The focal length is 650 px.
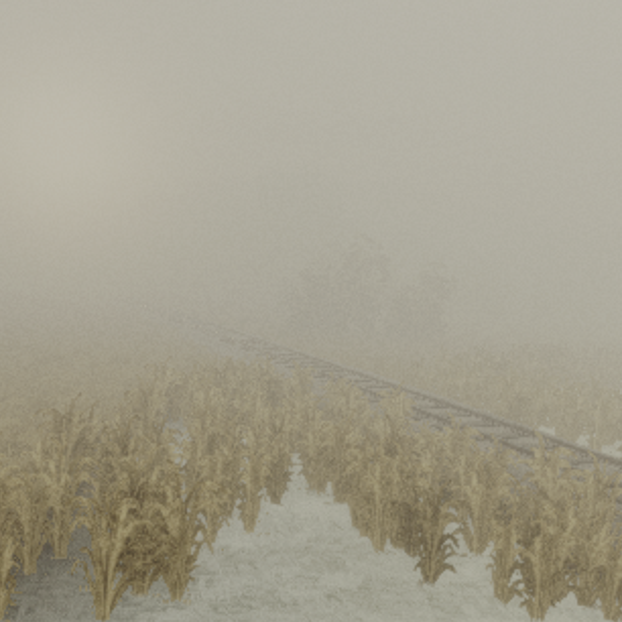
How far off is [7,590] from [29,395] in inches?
551

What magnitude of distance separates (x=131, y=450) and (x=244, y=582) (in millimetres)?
3254

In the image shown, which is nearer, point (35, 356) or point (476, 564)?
point (476, 564)

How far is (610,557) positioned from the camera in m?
9.57

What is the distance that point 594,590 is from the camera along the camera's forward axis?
989cm

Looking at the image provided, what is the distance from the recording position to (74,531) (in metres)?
11.8

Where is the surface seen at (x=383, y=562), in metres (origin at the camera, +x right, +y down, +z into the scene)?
(1.29, 4.46, 11.45)

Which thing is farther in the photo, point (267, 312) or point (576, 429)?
point (267, 312)

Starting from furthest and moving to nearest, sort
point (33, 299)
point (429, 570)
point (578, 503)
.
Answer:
point (33, 299) > point (578, 503) > point (429, 570)

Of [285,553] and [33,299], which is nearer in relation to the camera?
[285,553]

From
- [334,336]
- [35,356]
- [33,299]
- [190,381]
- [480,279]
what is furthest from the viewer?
[480,279]

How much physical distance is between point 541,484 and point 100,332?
31621 millimetres

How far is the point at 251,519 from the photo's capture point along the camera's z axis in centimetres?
1211

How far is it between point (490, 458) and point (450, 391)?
11.1m

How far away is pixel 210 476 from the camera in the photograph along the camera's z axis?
12336mm

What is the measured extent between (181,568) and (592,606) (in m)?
6.29
